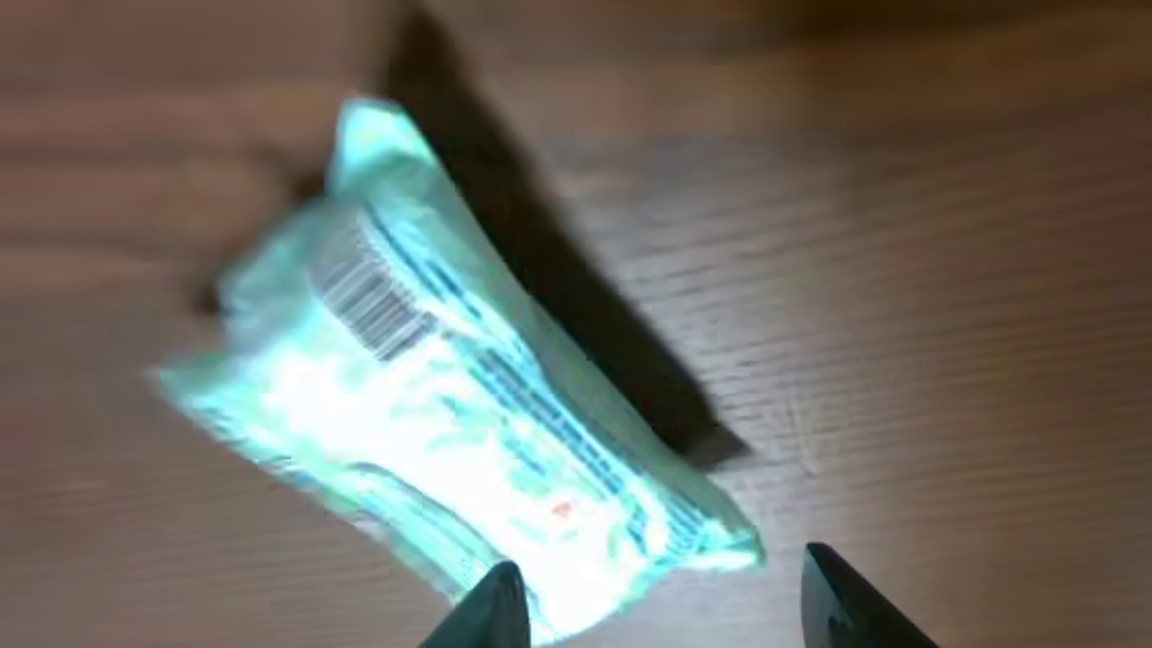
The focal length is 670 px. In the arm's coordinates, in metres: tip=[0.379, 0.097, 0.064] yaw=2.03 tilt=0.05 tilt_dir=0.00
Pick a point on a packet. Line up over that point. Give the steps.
Packet: at (449, 429)
Where the gripper would land: (654, 372)
Error right in the picture ≈ -0.040 m
Error up in the picture ≈ 0.003 m
Picture right, in the arm's axes = (cos(yaw), sin(yaw)) = (cos(2.03), sin(2.03)) = (-0.443, 0.896)
Picture up, in the arm's axes = (-sin(yaw), cos(yaw)) = (-0.896, -0.443)
Move = error right × picture right + error up × picture up = -0.040 × (-0.443, 0.896) + 0.003 × (-0.896, -0.443) = (0.015, -0.037) m
Goal = tip + move = (0.379, 0.097) + (0.015, -0.037) = (0.394, 0.060) m
Distance to move = √(0.015² + (-0.037)²) = 0.040 m
Lined up already (within 0.02 m)? 0.040 ≥ 0.02, so no
